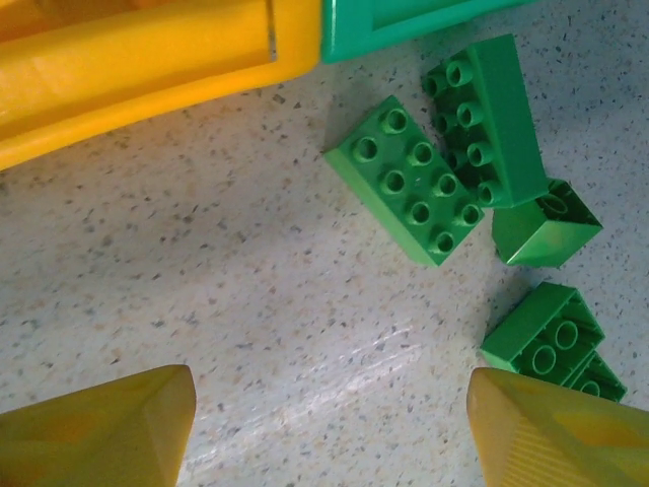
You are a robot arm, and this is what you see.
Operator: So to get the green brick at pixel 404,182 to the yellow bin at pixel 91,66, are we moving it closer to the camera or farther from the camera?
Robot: Closer.
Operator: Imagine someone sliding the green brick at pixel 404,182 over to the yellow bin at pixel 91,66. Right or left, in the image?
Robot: Left.
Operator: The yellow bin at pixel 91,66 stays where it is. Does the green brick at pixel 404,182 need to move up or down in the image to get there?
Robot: Up.
